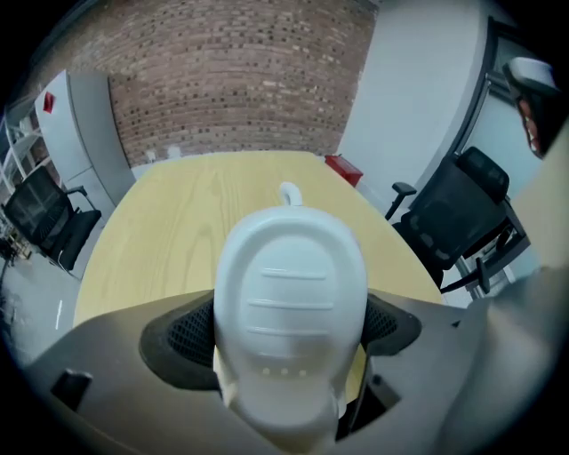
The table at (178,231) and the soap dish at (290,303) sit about eight inches from each other.
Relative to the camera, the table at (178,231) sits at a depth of seven inches.
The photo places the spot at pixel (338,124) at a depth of fifty-two inches.
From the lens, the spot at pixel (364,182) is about fifty-two inches away.
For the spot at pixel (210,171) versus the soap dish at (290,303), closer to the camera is the soap dish at (290,303).
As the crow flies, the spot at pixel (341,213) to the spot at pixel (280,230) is nine inches.
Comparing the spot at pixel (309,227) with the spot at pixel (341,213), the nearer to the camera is the spot at pixel (309,227).
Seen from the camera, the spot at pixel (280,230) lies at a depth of three inches.
